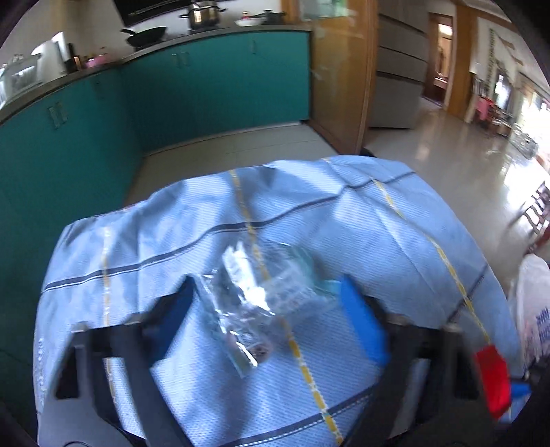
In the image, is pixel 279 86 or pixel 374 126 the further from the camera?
pixel 374 126

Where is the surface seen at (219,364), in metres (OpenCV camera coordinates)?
(-0.031, 0.094, 0.113)

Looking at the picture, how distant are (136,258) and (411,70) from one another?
2051 millimetres

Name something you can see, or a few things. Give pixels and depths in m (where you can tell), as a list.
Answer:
- clear crinkled wrapper (251, 303)
- blue checked cloth (378, 220): 0.188 m

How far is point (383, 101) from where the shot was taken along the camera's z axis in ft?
4.226

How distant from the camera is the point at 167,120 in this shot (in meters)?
1.244

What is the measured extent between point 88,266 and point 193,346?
6.07 inches

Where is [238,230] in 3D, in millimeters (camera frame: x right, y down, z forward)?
(-25, 8, 184)

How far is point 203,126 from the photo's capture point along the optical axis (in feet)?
4.474

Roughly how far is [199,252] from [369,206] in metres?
0.169

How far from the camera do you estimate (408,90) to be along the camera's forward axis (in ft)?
4.001

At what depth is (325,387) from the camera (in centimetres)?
10.1

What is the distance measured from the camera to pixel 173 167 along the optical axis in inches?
48.77

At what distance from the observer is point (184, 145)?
1422 mm

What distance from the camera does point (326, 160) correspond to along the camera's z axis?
26.8 centimetres

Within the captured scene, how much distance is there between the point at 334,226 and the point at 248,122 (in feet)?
4.767

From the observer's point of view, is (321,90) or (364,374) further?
(321,90)
